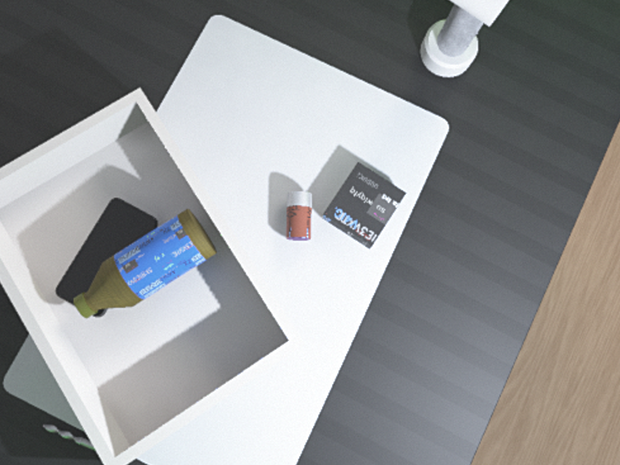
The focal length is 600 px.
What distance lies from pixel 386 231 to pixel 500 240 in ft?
0.512

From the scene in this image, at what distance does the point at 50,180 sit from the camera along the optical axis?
0.802m

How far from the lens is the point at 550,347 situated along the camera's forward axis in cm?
157.7

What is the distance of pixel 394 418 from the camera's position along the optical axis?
0.777 metres

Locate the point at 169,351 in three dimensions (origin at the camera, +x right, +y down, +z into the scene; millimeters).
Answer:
(-180, 152, 773)

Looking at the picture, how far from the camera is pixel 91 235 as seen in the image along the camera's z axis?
785 millimetres

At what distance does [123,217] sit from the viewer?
2.594 feet

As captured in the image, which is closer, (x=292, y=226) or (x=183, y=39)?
(x=292, y=226)

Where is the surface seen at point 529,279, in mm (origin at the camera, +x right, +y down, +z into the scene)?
(294, 63, 815)

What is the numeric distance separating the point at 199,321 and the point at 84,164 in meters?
0.264

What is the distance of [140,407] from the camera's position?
2.493 feet

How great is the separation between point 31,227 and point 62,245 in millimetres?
49

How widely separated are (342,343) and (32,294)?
0.393m

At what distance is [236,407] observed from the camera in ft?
2.521

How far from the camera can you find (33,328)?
0.700 m
